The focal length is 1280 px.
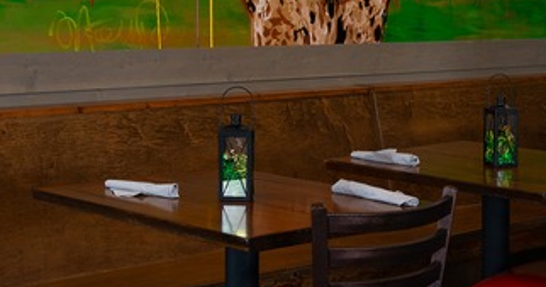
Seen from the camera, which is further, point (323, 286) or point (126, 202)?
point (126, 202)

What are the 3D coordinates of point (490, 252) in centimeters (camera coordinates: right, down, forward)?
(69, 34, 405)

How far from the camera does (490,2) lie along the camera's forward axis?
6047 millimetres

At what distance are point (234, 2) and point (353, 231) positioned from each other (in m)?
2.22

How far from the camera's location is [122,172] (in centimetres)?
429

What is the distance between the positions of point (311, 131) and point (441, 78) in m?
1.05

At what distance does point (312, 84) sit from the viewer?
5.15 meters

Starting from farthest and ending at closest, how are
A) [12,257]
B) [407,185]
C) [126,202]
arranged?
[407,185], [12,257], [126,202]

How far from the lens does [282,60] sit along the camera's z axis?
5.03 metres

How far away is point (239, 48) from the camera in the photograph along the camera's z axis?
4.88 metres

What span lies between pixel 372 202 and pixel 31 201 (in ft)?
3.91

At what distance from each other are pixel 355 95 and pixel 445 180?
1.39m

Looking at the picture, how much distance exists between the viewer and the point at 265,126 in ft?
15.5

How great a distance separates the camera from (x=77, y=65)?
437cm

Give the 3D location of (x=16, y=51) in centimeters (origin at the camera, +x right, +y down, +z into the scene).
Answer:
(-85, -31, 428)

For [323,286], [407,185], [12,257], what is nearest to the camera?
[323,286]

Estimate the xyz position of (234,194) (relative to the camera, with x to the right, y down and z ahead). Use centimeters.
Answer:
(-10, 14, 344)

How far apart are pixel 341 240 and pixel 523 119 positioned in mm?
1701

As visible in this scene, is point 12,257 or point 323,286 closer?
point 323,286

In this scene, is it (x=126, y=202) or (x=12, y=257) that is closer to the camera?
(x=126, y=202)

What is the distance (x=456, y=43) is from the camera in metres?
5.78

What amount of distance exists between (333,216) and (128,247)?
154cm

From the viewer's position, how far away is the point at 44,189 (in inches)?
143
